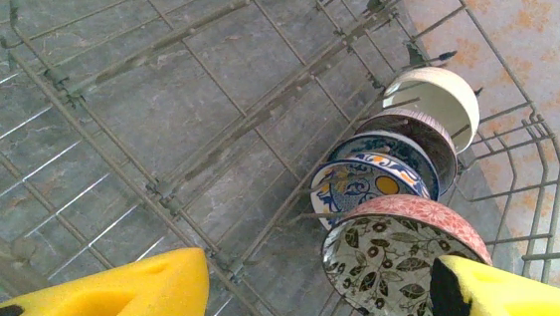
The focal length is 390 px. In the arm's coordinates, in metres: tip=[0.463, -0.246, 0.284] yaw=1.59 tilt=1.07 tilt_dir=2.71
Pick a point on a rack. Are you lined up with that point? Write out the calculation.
Rack: at (137, 154)
Spot straight below the gripper: (98, 311)
Offset right in the image ≈ 0.003 m
Offset up in the image ≈ 0.124 m
Image right, in the arm's axes = (cos(yaw), sin(yaw)) = (cos(1.59), sin(1.59)) = (-0.019, 1.000)
Image up, in the arm's axes = (-sin(yaw), cos(yaw)) = (-1.000, -0.019)
Move = offset right × image right + offset up × image up = 0.003 × (-0.019, 1.000) + 0.124 × (-1.000, -0.019) = (-0.124, 0.001) m
New position = tip + move = (0.463, -0.246) + (-0.124, 0.001) = (0.339, -0.245) m
Distance to move = √((-0.124)² + 0.001²) = 0.124 m
Lined up (within 0.02 m)? 0.124 ≥ 0.02, so no
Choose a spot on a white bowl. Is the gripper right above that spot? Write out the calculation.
White bowl: at (448, 99)
Spot straight below the gripper: (98, 311)
Offset right in the image ≈ 0.276 m
Offset up in the image ≈ 0.211 m
Image right, in the arm's axes = (cos(yaw), sin(yaw)) = (cos(1.59), sin(1.59)) = (-0.019, 1.000)
Image up, in the arm's axes = (-sin(yaw), cos(yaw)) = (-1.000, -0.019)
Move = offset right × image right + offset up × image up = 0.276 × (-0.019, 1.000) + 0.211 × (-1.000, -0.019) = (-0.216, 0.272) m
New position = tip + move = (0.463, -0.246) + (-0.216, 0.272) = (0.247, 0.026) m
Distance to move = √((-0.216)² + 0.272²) = 0.347 m
Lined up (within 0.02 m)? 0.347 ≥ 0.02, so no
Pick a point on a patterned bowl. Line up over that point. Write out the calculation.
Patterned bowl: at (381, 250)
Spot straight below the gripper: (98, 311)
Offset right in the image ≈ 0.170 m
Offset up in the image ≈ 0.043 m
Image right, in the arm's axes = (cos(yaw), sin(yaw)) = (cos(1.59), sin(1.59)) = (-0.019, 1.000)
Image up, in the arm's axes = (-sin(yaw), cos(yaw)) = (-1.000, -0.019)
Move = offset right × image right + offset up × image up = 0.170 × (-0.019, 1.000) + 0.043 × (-1.000, -0.019) = (-0.046, 0.169) m
New position = tip + move = (0.463, -0.246) + (-0.046, 0.169) = (0.417, -0.077) m
Distance to move = √((-0.046)² + 0.169²) = 0.175 m
Already lined up (within 0.02 m)? 0.175 ≥ 0.02, so no
